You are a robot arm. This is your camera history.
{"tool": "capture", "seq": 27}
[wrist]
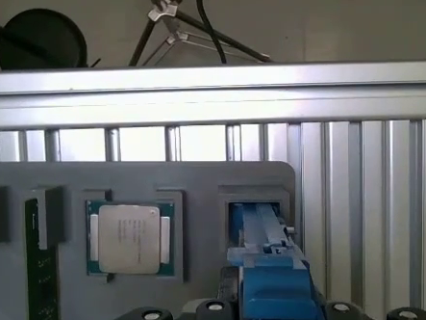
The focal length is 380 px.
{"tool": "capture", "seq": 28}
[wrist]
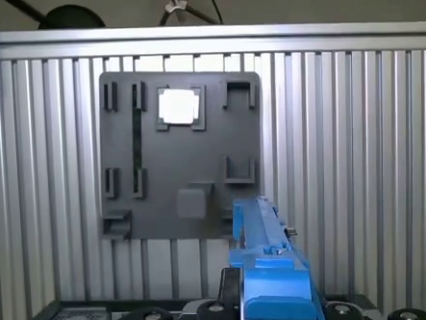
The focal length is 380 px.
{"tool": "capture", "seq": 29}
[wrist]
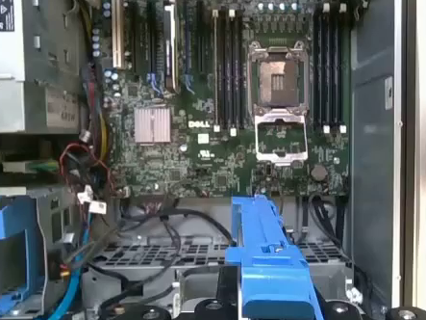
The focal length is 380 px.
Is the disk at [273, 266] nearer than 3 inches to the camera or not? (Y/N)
N
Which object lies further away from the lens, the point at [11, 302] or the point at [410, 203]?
the point at [11, 302]
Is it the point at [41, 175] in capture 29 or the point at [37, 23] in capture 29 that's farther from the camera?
the point at [41, 175] in capture 29
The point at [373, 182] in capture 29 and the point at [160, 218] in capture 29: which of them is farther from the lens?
the point at [160, 218] in capture 29
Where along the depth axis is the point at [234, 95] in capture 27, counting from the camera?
approx. 9.9 inches
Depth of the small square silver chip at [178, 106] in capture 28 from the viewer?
approx. 19.1 inches
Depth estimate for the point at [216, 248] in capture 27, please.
approx. 9.3 inches
